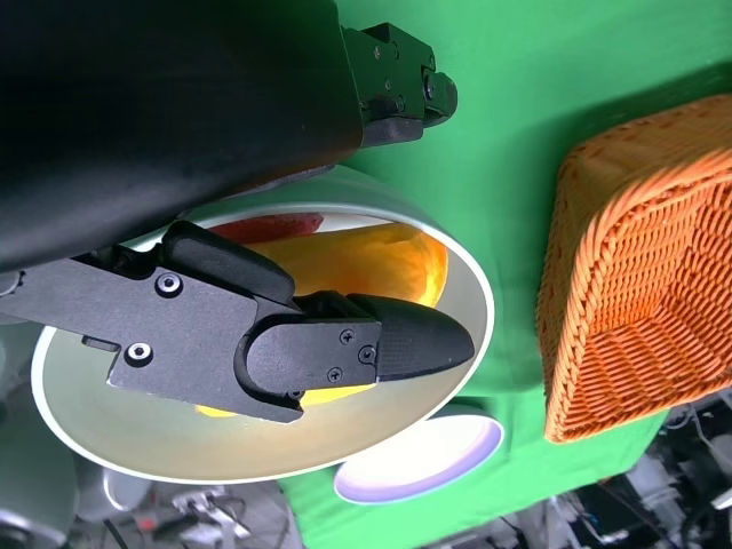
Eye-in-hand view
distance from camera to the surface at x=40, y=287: 8 centimetres
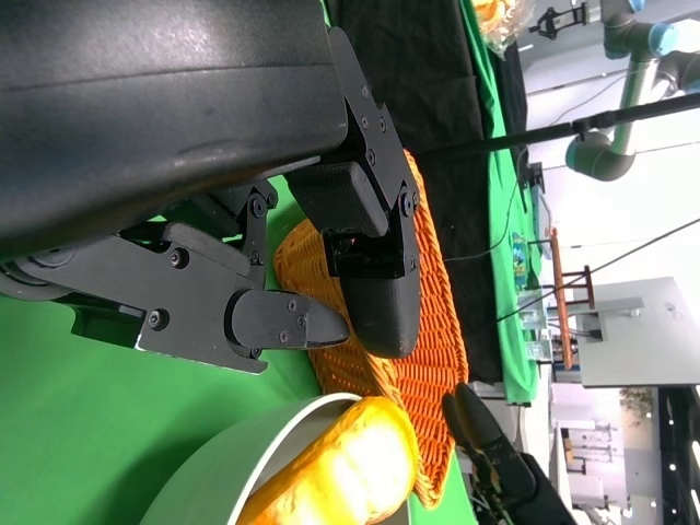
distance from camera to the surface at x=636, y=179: 175 centimetres
